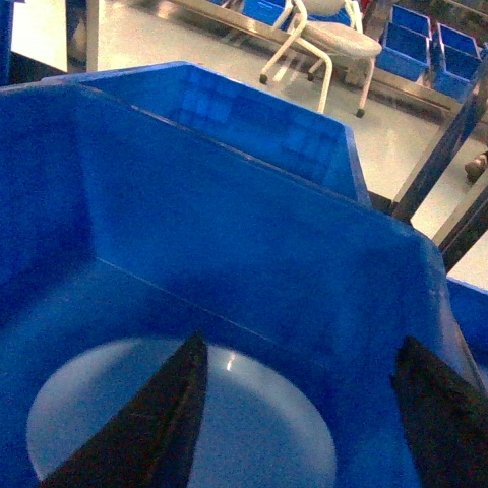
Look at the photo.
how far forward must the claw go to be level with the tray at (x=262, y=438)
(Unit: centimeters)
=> About 12.3 cm along the axis.
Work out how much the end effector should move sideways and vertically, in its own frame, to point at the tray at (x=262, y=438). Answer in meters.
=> Go 0.012 m to the left and 0.211 m down.
